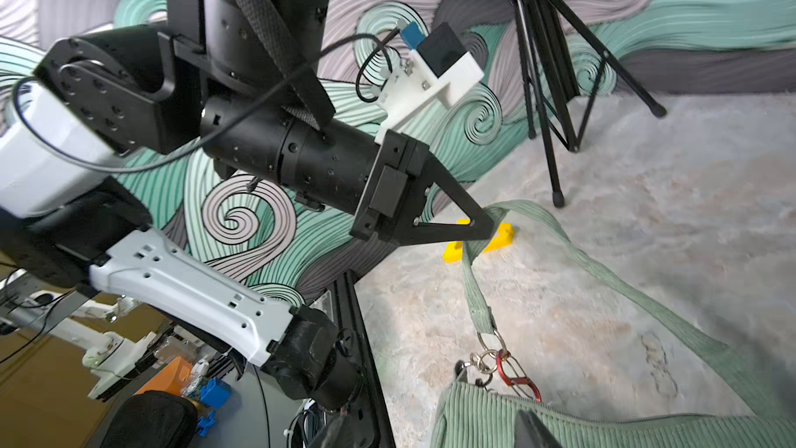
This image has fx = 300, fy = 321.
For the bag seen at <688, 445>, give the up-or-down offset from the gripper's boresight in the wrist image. Down by 4.9 in
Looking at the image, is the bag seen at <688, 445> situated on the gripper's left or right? Right
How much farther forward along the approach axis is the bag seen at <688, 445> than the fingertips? Approximately 1.8 in
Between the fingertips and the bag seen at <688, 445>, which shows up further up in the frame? The fingertips
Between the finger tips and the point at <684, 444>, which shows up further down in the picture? The point at <684, 444>
